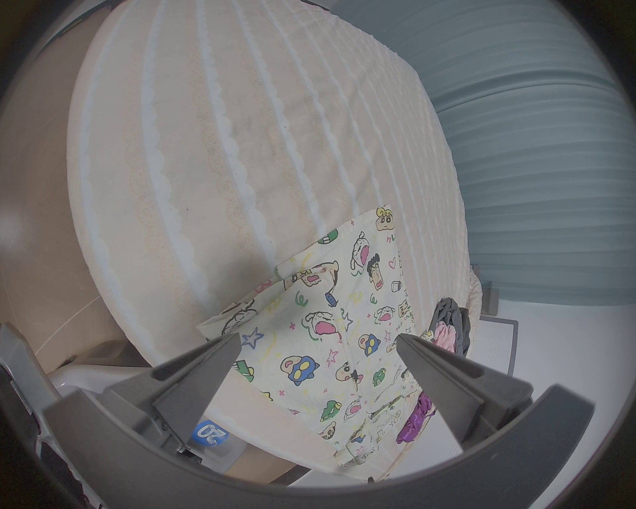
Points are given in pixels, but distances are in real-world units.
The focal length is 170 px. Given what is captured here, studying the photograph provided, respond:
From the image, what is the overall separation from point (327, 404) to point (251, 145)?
37.3 cm

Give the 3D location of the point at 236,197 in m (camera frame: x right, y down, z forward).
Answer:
(-0.082, -0.057, 0.158)

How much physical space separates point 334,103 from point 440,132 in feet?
2.939

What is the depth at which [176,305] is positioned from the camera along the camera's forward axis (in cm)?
12.4

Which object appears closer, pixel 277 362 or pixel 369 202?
pixel 277 362

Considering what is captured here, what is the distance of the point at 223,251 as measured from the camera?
15.2cm

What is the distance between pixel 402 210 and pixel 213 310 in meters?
0.386

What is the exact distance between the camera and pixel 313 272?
0.209 meters

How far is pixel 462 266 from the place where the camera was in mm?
805

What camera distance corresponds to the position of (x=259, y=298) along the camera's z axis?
15.0cm

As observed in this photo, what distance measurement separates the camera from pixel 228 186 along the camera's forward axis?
0.503ft

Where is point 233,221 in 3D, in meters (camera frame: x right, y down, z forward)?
(-0.082, -0.032, 0.158)

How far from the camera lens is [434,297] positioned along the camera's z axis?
1.616ft

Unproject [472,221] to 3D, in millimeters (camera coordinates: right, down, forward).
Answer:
(1270, -271, 1095)

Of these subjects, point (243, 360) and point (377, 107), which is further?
point (377, 107)

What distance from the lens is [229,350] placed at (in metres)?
0.081

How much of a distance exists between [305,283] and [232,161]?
156 mm

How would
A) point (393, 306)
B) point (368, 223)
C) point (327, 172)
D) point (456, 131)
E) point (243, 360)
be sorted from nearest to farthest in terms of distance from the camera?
point (243, 360)
point (327, 172)
point (368, 223)
point (393, 306)
point (456, 131)

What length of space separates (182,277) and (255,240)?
7.9 centimetres

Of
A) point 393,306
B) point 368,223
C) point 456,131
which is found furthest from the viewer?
point 456,131

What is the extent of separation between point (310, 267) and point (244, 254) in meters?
0.079

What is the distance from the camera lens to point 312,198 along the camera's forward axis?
0.702 feet
